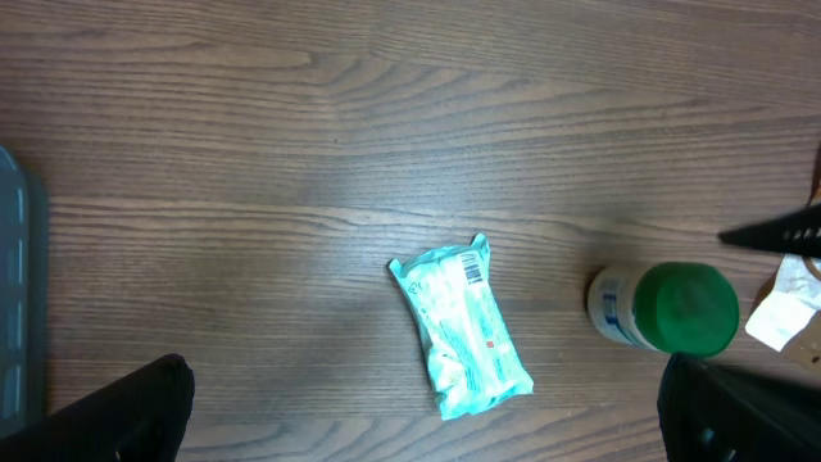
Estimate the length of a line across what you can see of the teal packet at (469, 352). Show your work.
Actual size: about 12.4 cm
Endpoints: (436, 250), (488, 408)
Size in pixels = sqrt((488 - 436)^2 + (408 - 250)^2) = 166 px
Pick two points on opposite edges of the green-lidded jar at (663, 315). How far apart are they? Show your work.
Actual size: about 6.0 cm
Endpoints: (663, 263), (663, 350)
Size in pixels = 350 - 263 = 87 px
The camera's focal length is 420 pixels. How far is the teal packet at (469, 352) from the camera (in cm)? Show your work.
Distance = focal length * actual size / size in pixels = 420 * 12.4 / 166 = 31.4 cm
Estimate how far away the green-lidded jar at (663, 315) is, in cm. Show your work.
Distance = focal length * actual size / size in pixels = 420 * 6.0 / 87 = 29.0 cm
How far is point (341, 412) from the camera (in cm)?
31.6
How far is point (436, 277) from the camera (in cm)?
31.4
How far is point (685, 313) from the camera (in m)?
0.273
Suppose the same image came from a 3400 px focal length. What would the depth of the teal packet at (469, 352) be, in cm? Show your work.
Distance = focal length * actual size / size in pixels = 3400 * 12.4 / 166 = 254.0 cm
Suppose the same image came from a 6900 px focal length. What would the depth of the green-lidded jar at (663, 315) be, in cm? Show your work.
Distance = focal length * actual size / size in pixels = 6900 * 6.0 / 87 = 475.9 cm
